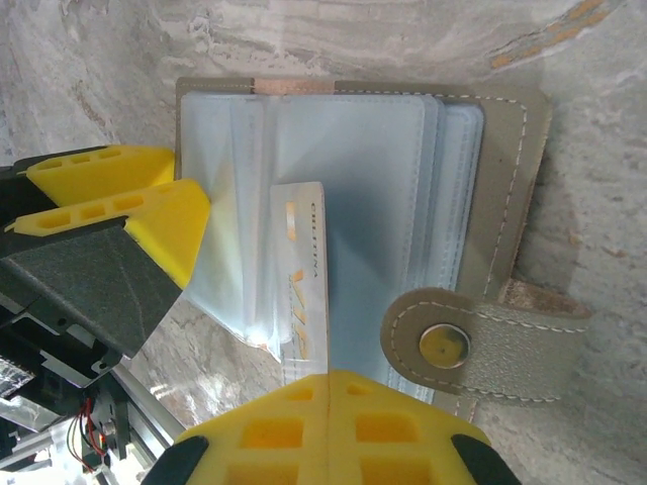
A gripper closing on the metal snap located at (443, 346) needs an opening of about 0.010 meters.
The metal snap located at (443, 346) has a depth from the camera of 0.081 meters.
